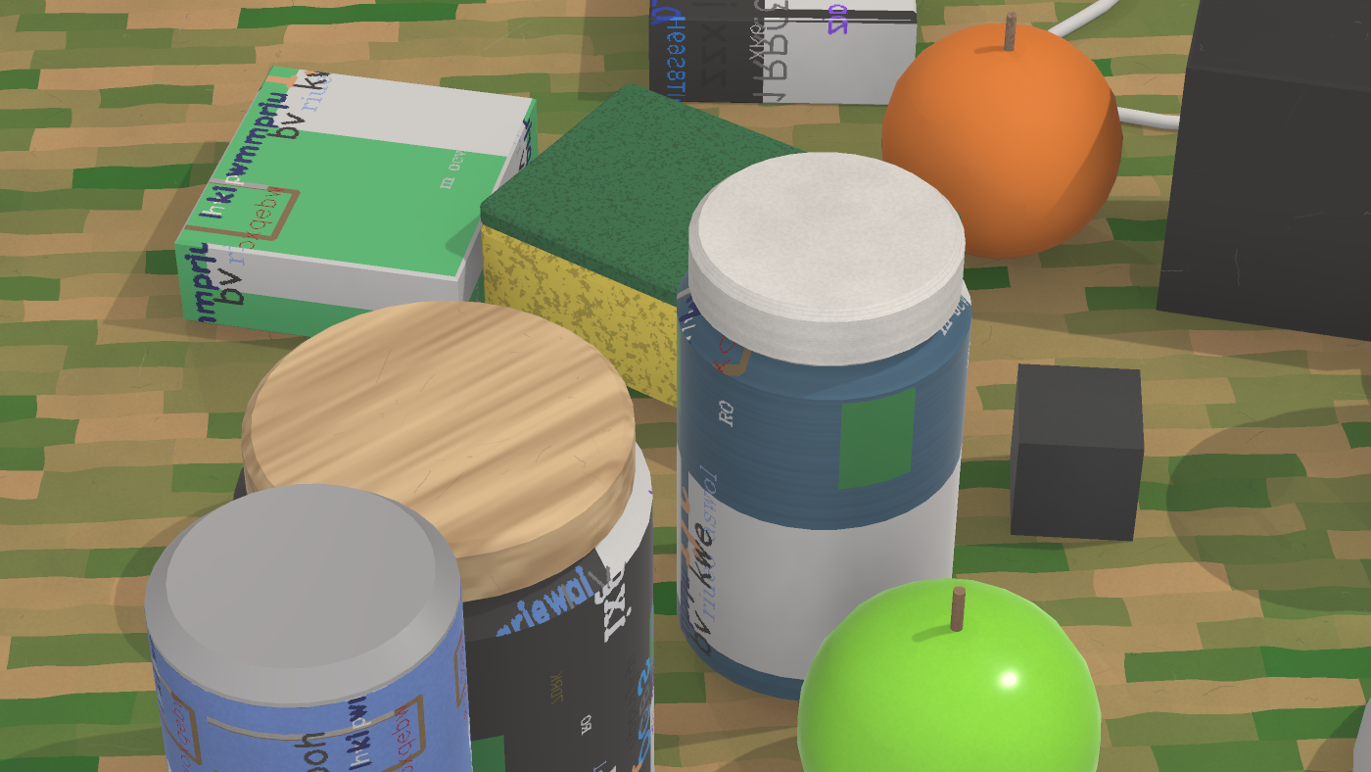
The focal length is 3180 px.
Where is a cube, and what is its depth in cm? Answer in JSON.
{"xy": [1076, 452], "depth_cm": 71.9}
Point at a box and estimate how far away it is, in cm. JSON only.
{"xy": [349, 201], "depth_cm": 79.2}
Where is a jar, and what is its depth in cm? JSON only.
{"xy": [504, 503], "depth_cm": 57.7}
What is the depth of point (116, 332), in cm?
79.3
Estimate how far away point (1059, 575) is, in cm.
72.6
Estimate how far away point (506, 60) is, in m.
0.885
